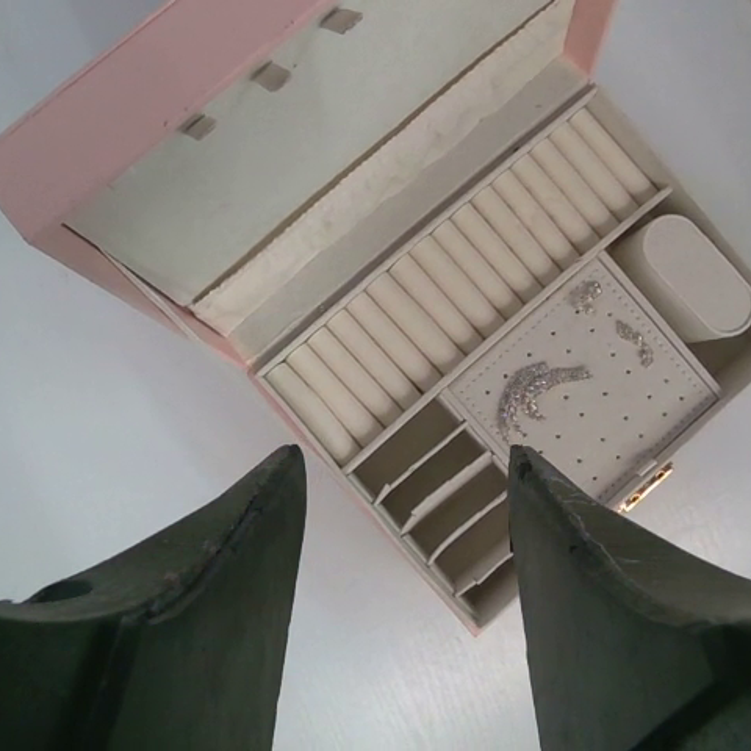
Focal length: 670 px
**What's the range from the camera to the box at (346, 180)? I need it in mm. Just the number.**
284

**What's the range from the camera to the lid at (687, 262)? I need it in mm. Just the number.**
334

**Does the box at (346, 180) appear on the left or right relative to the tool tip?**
left

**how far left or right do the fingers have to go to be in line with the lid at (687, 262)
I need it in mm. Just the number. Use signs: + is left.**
-140

